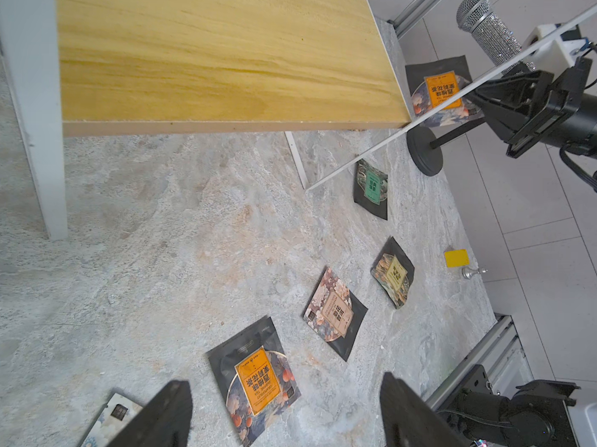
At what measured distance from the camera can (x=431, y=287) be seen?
52.2cm

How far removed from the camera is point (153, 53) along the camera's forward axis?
134 mm

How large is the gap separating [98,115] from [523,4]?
80.7cm

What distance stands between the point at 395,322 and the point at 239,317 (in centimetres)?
26.0

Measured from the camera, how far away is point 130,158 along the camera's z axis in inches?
10.74

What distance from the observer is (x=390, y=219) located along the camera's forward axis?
0.50 m

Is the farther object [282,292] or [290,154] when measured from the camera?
[290,154]

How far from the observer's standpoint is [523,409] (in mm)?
398

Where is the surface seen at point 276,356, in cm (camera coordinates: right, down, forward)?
(-2.4, 13.6, 30.6)

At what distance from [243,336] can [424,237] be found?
403 mm

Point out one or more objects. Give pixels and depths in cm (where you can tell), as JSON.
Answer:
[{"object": "glittery microphone", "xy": [491, 31], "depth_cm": 49.0}, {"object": "orange-labelled tea bag", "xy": [443, 90]}, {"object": "yellow block", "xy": [456, 257], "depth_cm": 57.3}]

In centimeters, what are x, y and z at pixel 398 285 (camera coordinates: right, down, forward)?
(15.7, 9.4, 45.6)

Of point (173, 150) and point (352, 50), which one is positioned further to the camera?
point (173, 150)

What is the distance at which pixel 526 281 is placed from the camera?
650 mm

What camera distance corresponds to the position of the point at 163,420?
71 mm

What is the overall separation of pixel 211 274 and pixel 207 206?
0.07m

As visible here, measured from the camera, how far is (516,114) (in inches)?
14.33

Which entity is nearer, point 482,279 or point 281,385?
point 281,385
